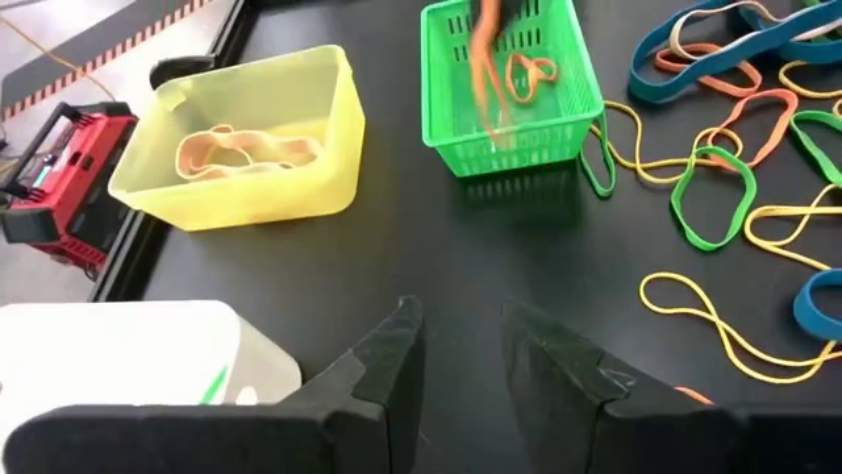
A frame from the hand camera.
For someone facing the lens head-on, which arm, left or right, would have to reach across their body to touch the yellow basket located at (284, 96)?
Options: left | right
left
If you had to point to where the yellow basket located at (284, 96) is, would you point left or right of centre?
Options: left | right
left
